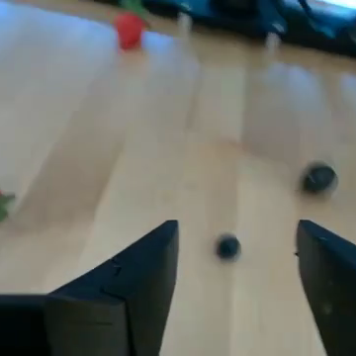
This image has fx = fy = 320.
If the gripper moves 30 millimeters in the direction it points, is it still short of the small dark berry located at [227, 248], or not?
Yes
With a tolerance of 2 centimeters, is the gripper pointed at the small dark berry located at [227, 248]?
No
